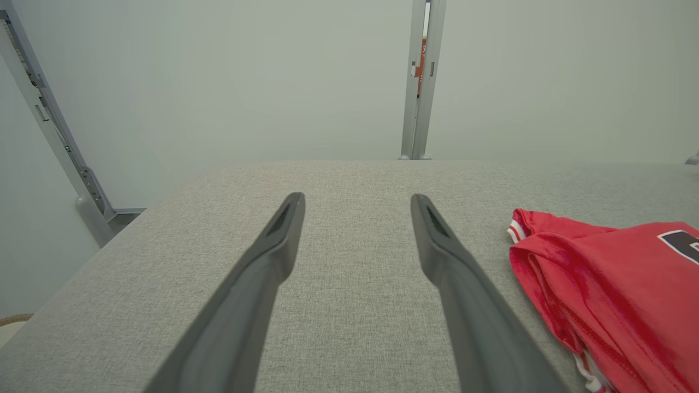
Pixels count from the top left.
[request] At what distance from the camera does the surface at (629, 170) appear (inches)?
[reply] approx. 17 in
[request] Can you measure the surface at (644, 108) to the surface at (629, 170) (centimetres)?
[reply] approx. 53 cm
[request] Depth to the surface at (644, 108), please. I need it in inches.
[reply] approx. 29 in
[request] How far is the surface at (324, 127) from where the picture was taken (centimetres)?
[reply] approx. 76 cm
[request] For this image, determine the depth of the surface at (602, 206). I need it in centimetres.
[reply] approx. 33 cm
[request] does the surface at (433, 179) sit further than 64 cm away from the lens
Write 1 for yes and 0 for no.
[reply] 0
